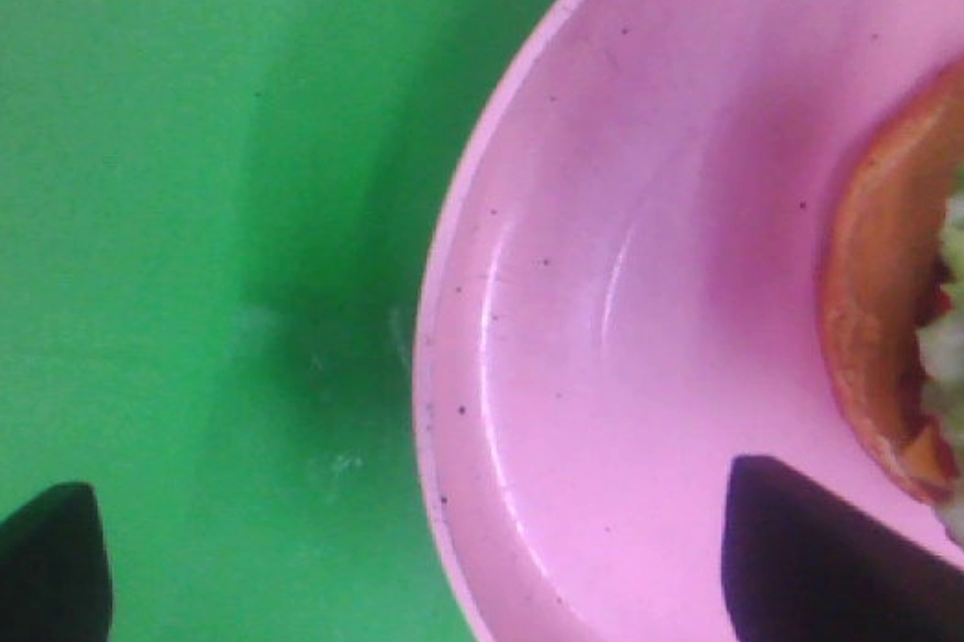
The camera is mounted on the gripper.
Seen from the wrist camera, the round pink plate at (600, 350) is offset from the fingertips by 42 millimeters right.
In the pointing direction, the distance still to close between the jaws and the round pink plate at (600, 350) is 68 millimeters.
